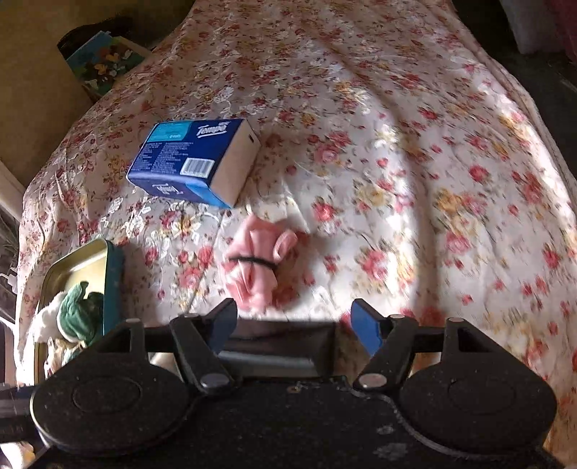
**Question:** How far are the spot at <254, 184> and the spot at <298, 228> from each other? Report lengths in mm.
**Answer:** about 81 mm

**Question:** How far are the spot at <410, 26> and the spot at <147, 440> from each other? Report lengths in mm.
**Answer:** about 679 mm

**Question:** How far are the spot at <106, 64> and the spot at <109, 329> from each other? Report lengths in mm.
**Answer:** about 848 mm

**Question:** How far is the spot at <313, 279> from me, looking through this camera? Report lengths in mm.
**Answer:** about 243 mm

